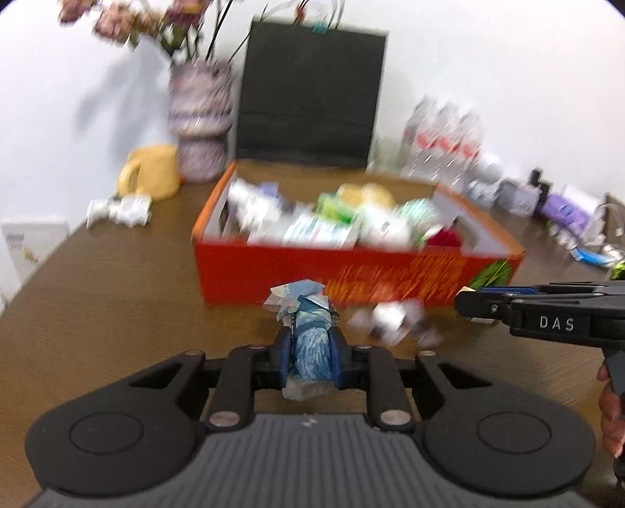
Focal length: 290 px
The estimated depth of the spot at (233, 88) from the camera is 51 cm.
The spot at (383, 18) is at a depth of 46 cm.
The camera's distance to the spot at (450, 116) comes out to 57 cm.
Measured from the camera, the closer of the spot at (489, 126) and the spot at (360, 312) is the spot at (360, 312).
